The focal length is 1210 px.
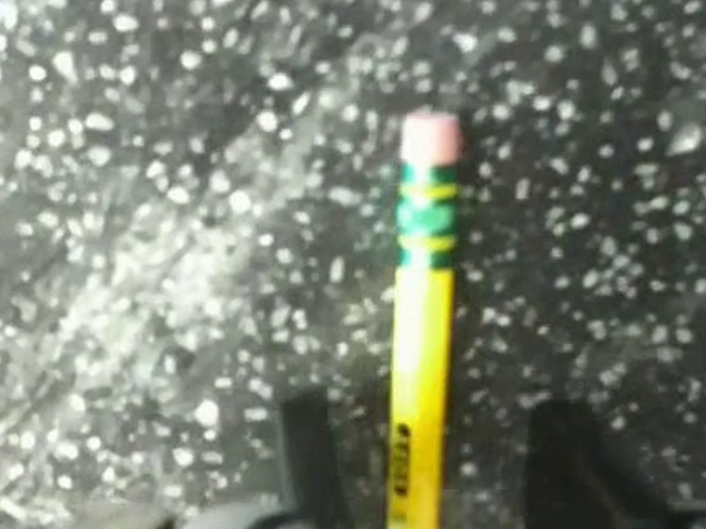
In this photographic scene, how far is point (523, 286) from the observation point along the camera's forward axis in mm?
166

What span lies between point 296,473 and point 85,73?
0.057 metres

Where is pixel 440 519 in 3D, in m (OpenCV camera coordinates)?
(0.013, 0.037, 0.175)

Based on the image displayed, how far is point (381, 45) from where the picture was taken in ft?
0.509

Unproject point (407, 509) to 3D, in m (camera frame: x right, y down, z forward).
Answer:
(0.008, 0.035, 0.170)

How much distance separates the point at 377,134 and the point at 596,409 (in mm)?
50

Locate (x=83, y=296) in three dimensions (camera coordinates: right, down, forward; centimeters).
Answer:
(-3.6, 0.4, 16.1)

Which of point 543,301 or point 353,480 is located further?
point 543,301

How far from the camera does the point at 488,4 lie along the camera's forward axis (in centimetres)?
15.5

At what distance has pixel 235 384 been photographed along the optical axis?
0.545 feet

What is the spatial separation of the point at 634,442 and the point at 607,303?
2.1 cm

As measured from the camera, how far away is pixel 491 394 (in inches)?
6.68

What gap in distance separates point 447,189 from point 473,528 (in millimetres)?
51

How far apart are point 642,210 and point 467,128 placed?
2.6cm

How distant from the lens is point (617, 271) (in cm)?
16.6

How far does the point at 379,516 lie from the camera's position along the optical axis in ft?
0.443

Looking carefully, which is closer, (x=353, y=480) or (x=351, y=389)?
(x=353, y=480)

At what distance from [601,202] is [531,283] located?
0.014m

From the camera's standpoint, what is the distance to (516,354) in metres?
0.168

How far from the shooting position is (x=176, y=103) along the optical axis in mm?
155
